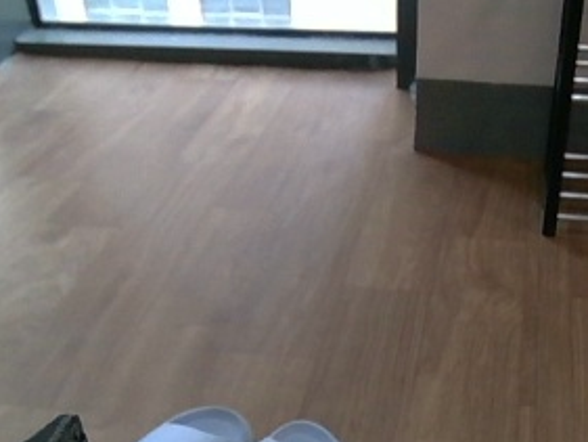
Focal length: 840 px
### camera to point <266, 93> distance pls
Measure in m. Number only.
1.563

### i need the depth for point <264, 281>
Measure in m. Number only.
1.027

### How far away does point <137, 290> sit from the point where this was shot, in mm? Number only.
1028

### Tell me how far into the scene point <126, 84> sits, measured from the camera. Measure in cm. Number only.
162.9

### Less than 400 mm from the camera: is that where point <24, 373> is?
no

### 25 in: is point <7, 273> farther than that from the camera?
yes

